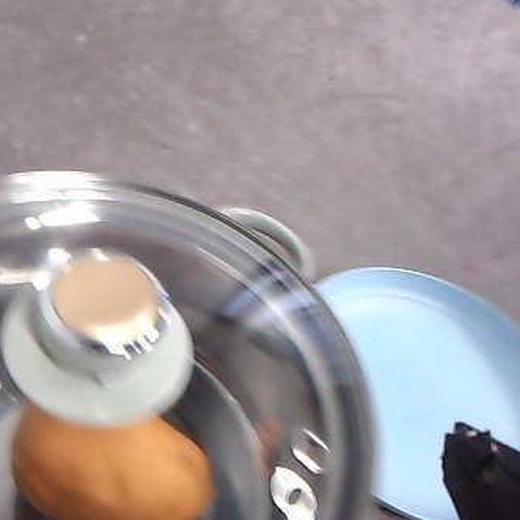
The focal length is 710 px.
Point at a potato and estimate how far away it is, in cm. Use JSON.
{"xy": [110, 478], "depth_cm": 31.0}
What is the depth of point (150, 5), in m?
0.77
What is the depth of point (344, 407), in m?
0.32
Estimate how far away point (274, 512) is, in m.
0.31
